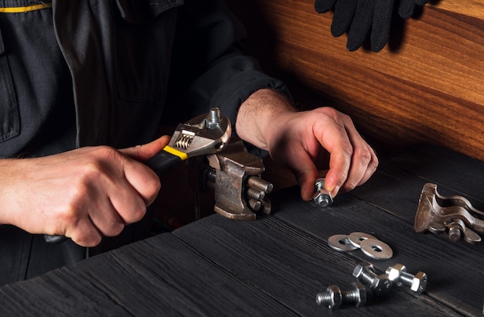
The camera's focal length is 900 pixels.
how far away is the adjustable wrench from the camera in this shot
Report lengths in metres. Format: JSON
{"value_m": 0.965}

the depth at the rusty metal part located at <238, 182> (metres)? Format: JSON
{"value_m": 0.961}

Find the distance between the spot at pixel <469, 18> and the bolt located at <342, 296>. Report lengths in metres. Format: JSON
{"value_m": 0.467}

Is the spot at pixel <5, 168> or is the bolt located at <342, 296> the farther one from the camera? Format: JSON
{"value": "spot at pixel <5, 168>"}

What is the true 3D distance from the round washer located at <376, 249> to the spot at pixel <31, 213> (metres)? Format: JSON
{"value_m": 0.363}

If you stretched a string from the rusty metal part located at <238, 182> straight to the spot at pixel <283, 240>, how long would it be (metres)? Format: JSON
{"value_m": 0.081}

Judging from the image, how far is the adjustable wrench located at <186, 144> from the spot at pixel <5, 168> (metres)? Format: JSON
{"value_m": 0.204}

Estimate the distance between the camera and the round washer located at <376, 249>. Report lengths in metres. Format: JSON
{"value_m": 0.923}

